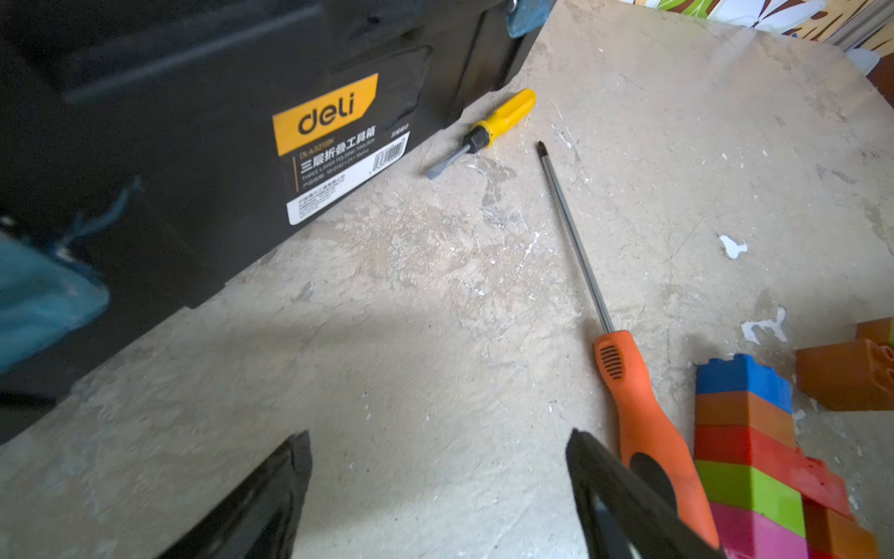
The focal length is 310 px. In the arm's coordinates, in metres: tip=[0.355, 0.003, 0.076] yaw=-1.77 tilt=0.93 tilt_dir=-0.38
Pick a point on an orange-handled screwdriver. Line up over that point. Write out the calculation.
Orange-handled screwdriver: pixel (656, 455)
Where the gripper would land: (412, 444)
Error right in the image ≈ 0.118 m
Error up in the image ≈ -0.005 m
Image right, in the arm's axes = (cos(yaw), sin(yaw)) = (cos(-1.77), sin(-1.77)) = (-0.198, -0.980)
Image up, in the arm's axes = (-sin(yaw), cos(yaw)) = (0.980, -0.198)
Move = error right * image right + error up * image up = 0.118 * (-0.198, -0.980) + (-0.005) * (0.980, -0.198) = (-0.028, -0.115) m
Goal = tip + move = (0.355, 0.003) + (-0.028, -0.115) = (0.327, -0.112) m
Length of the move = sqrt((-0.028)^2 + (-0.115)^2) = 0.118 m
Lined up to begin with (within 0.02 m)? 0.118 >= 0.02, so no
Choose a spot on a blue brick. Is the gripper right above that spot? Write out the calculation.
Blue brick: pixel (731, 375)
Where the gripper would land: (412, 444)
Error right in the image ≈ 0.191 m
Error up in the image ≈ 0.033 m
Image right, in the arm's axes = (cos(yaw), sin(yaw)) = (cos(-1.77), sin(-1.77)) = (-0.198, -0.980)
Image up, in the arm's axes = (-sin(yaw), cos(yaw)) = (0.980, -0.198)
Move = error right * image right + error up * image up = 0.191 * (-0.198, -0.980) + 0.033 * (0.980, -0.198) = (-0.005, -0.194) m
Goal = tip + move = (0.355, 0.003) + (-0.005, -0.194) = (0.350, -0.191) m
Length of the move = sqrt((-0.005)^2 + (-0.194)^2) = 0.194 m
Lined up (within 0.02 m)? 0.194 >= 0.02, so no
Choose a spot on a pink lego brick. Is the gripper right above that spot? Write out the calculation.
Pink lego brick: pixel (752, 536)
Where the gripper would land: (412, 444)
Error right in the image ≈ 0.161 m
Error up in the image ≈ -0.038 m
Image right, in the arm's axes = (cos(yaw), sin(yaw)) = (cos(-1.77), sin(-1.77)) = (-0.198, -0.980)
Image up, in the arm's axes = (-sin(yaw), cos(yaw)) = (0.980, -0.198)
Move = error right * image right + error up * image up = 0.161 * (-0.198, -0.980) + (-0.038) * (0.980, -0.198) = (-0.069, -0.150) m
Goal = tip + move = (0.355, 0.003) + (-0.069, -0.150) = (0.286, -0.147) m
Length of the move = sqrt((-0.069)^2 + (-0.150)^2) = 0.165 m
Lined up (within 0.02 m)? 0.165 >= 0.02, so no
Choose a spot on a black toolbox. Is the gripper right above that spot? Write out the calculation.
Black toolbox: pixel (247, 105)
Where the gripper would land: (412, 444)
Error right in the image ≈ -0.066 m
Error up in the image ≈ 0.083 m
Image right, in the arm's axes = (cos(yaw), sin(yaw)) = (cos(-1.77), sin(-1.77)) = (-0.198, -0.980)
Image up, in the arm's axes = (-sin(yaw), cos(yaw)) = (0.980, -0.198)
Move = error right * image right + error up * image up = -0.066 * (-0.198, -0.980) + 0.083 * (0.980, -0.198) = (0.094, 0.048) m
Goal = tip + move = (0.355, 0.003) + (0.094, 0.048) = (0.449, 0.051) m
Length of the move = sqrt(0.094^2 + 0.048^2) = 0.106 m
Lined up (within 0.02 m)? 0.106 >= 0.02, so no
